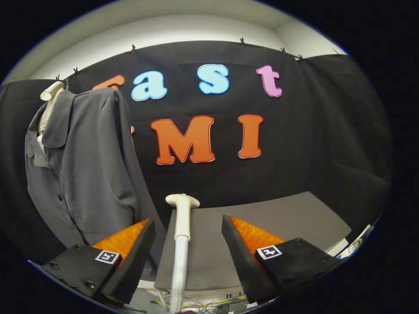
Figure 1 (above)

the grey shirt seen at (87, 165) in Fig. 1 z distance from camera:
18.8 cm
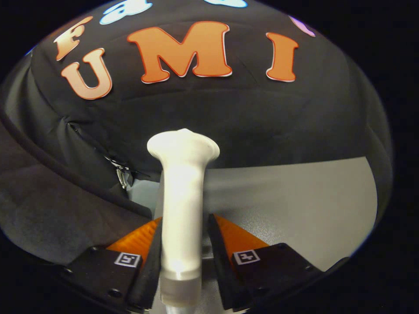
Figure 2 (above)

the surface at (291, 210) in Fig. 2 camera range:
17.8 cm
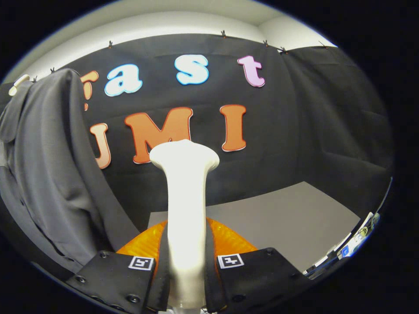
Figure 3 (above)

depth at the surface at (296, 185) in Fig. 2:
20.9 cm
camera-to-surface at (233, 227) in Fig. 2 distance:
11.2 cm
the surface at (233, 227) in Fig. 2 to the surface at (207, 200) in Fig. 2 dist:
8.7 cm
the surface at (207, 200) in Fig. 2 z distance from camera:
19.5 cm
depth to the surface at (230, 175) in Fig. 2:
22.7 cm
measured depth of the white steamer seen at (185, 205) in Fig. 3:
12.1 cm
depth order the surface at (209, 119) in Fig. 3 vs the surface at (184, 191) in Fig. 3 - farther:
the surface at (209, 119) in Fig. 3
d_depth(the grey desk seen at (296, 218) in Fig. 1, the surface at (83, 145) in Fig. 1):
18.2 cm
